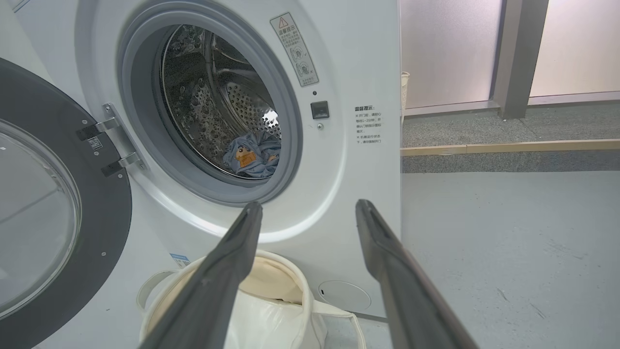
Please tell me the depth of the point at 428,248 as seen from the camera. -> 25.7 inches
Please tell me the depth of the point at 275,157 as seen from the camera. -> 21.1 inches
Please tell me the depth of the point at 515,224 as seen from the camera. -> 25.9 inches
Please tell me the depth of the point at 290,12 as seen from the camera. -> 10.1 inches
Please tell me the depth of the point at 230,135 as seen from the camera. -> 29.3 inches
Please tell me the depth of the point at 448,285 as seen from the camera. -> 21.9 inches
